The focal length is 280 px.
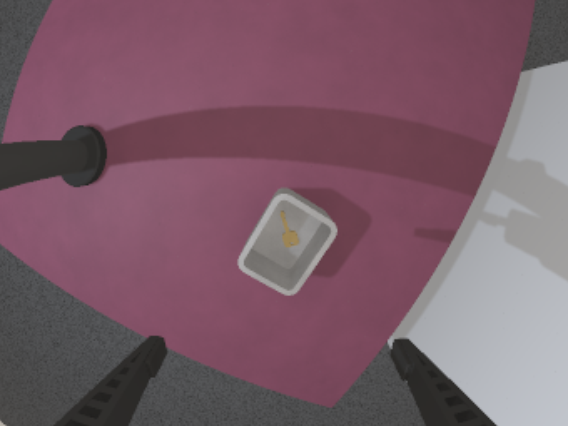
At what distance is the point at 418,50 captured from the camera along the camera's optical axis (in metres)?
0.311

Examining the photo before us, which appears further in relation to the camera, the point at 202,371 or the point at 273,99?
the point at 202,371

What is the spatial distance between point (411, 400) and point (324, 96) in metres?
1.783

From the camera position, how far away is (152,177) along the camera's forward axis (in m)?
0.346

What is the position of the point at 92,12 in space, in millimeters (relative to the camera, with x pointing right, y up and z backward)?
(-292, 335, -295)

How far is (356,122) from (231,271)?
0.254 meters

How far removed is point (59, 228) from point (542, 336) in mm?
878

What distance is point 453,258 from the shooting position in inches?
27.94

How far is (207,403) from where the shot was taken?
133.1 cm

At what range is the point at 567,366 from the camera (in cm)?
24.2

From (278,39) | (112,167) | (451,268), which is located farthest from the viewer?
(451,268)

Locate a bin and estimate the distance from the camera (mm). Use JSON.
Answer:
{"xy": [273, 248], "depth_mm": 360}

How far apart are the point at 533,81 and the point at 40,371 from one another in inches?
128.53

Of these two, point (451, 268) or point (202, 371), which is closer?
point (451, 268)

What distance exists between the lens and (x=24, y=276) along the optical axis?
119.6cm

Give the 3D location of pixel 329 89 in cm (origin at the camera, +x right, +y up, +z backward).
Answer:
(5.7, 15.5, -32.5)

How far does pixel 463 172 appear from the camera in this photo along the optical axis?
341 mm

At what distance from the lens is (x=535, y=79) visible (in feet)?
1.848
